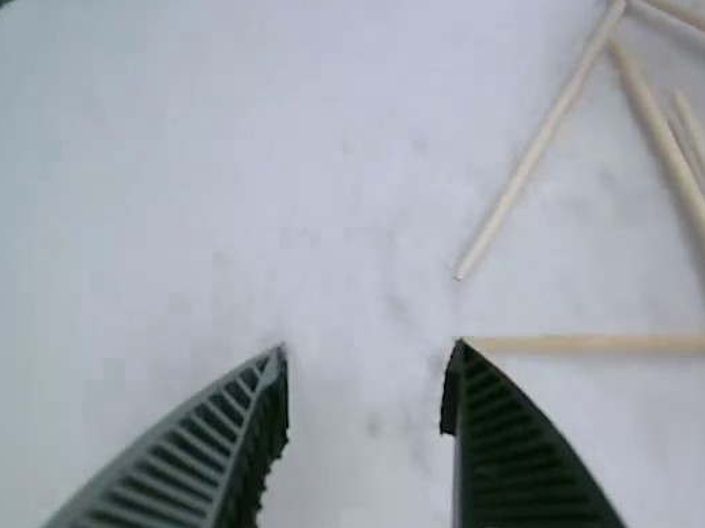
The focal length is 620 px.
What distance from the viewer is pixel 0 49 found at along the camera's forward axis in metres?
0.372

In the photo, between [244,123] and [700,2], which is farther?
[244,123]

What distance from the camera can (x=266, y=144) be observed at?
27.5cm

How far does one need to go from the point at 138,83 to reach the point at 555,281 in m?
0.228

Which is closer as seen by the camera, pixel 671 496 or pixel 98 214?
pixel 671 496

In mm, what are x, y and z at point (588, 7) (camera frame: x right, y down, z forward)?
(88, -96, 237)

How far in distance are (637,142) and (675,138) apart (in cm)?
1.1

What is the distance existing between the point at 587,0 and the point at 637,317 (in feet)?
0.397

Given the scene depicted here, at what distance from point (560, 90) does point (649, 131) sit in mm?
34

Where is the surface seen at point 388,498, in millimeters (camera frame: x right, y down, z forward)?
(12, 81, 220)

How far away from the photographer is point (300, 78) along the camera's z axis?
277 mm

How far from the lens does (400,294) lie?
9.31 inches

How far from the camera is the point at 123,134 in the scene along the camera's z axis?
0.310 m

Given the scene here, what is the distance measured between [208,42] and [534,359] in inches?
8.39

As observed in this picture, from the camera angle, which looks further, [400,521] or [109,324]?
[109,324]

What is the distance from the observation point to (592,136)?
22.0cm

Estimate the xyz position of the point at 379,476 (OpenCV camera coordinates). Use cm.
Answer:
(0.9, 7.5, 22.3)

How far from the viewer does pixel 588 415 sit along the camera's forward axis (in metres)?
0.202

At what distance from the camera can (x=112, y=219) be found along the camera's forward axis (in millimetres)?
298

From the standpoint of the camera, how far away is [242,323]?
257 mm

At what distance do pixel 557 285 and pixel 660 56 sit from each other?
0.284ft
